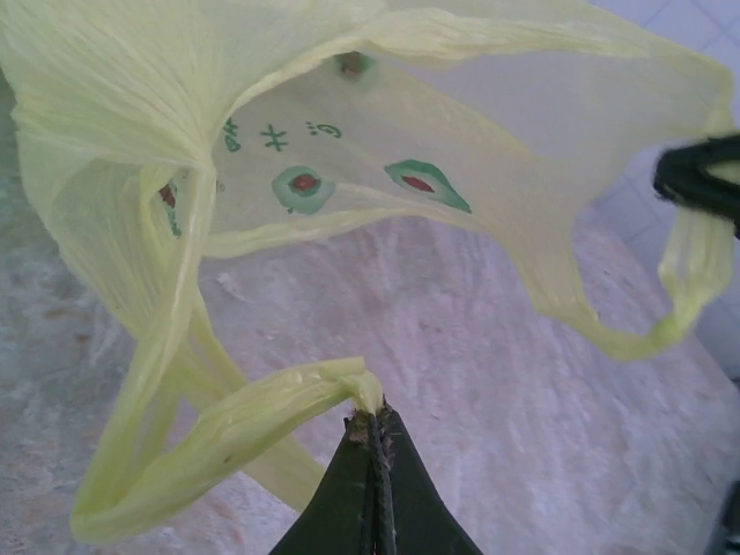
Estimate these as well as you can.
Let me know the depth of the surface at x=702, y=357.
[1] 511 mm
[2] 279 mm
[1]

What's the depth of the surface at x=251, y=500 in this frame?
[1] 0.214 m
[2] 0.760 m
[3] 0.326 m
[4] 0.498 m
[1]

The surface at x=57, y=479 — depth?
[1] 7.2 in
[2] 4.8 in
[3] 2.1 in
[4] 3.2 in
[1]

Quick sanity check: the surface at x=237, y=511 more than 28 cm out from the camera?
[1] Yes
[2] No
[2]

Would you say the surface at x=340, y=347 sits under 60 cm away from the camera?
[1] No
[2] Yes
[2]

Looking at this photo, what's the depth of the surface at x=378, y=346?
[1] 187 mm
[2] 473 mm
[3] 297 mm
[3]

